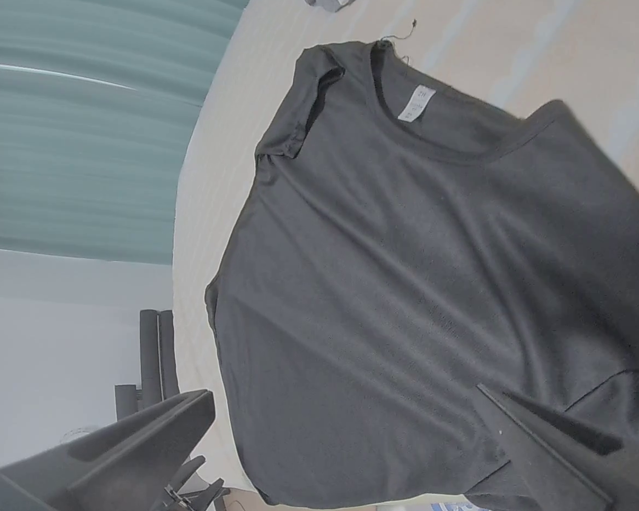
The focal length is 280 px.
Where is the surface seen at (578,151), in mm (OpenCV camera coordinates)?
(129, -52, 104)

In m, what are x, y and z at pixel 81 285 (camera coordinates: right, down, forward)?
(-2.034, 0.260, 2.008)

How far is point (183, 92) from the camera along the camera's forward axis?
1393 millimetres

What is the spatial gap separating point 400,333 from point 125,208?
2.34 meters

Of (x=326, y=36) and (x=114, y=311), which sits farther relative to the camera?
(x=114, y=311)

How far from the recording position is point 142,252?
2.34 m

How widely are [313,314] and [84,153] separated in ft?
6.63

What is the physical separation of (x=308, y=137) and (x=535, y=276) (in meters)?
0.28

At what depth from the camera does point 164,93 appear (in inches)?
53.43

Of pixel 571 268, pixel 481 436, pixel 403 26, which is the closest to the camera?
pixel 571 268

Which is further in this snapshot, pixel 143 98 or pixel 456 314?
pixel 143 98

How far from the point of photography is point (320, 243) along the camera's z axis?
278 millimetres

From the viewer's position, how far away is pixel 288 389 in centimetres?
30.8

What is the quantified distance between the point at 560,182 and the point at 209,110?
3.878ft

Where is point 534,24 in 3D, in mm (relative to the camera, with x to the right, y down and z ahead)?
(135, -148, 119)

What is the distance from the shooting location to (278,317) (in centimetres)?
33.7

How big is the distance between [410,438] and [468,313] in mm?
99

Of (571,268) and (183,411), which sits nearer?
(183,411)

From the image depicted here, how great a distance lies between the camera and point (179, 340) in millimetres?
930

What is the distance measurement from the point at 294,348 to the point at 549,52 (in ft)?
1.09

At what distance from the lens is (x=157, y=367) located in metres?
2.06

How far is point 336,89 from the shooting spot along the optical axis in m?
0.28

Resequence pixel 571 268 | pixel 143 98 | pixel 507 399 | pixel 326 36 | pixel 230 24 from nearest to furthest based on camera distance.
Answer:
pixel 507 399
pixel 571 268
pixel 326 36
pixel 230 24
pixel 143 98
